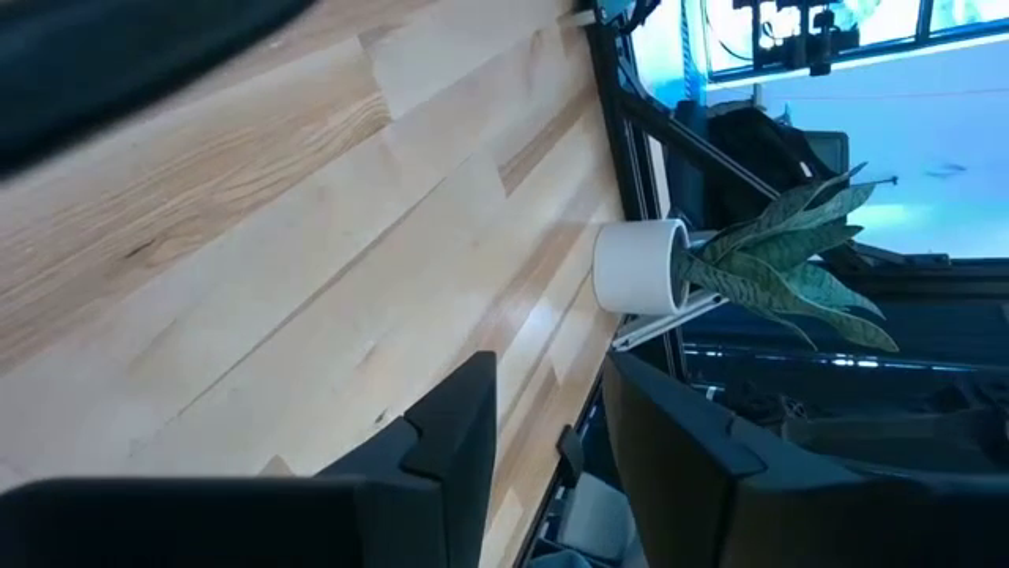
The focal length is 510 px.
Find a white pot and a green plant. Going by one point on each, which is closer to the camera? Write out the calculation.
White pot: pixel (636, 289), depth ≈ 49.5 cm
Green plant: pixel (748, 265), depth ≈ 44.8 cm
Compare the depths: 44.8 < 49.5
Closer to the camera: green plant
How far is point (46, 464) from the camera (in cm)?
15.0
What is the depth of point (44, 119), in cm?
14.8
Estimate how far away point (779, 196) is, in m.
0.46
